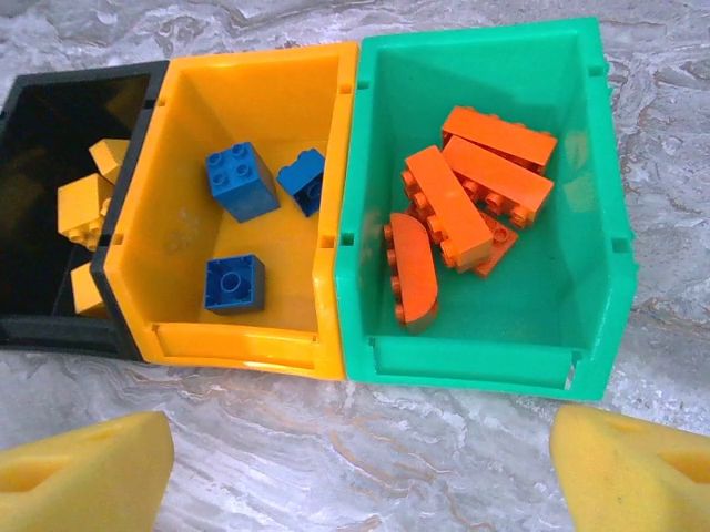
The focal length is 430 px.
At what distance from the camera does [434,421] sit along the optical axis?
235 millimetres

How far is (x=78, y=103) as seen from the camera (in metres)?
0.299

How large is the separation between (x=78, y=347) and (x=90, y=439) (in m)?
0.223

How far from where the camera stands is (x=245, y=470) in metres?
0.248

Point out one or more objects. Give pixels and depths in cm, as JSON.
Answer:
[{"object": "black bin", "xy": [44, 334], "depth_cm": 26.4}, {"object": "yellow-orange bin", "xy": [234, 345], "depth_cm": 23.0}, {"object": "green bin", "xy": [488, 367], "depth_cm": 20.0}]

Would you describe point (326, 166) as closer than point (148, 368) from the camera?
Yes

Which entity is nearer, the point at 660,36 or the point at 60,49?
the point at 660,36

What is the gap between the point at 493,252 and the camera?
9.75 inches

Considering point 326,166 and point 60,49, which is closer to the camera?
point 326,166

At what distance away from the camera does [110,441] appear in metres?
0.076

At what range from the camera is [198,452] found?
25.7 centimetres

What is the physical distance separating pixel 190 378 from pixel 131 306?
7.0 centimetres

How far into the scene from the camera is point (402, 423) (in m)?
0.239

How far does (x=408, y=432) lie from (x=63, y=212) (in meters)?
0.274

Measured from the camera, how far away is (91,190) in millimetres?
302

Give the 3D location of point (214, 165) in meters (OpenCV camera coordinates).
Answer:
(-0.089, -0.064, 0.272)

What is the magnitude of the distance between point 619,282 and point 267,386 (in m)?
0.194

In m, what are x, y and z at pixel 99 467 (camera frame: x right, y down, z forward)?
(-0.042, 0.033, 0.070)
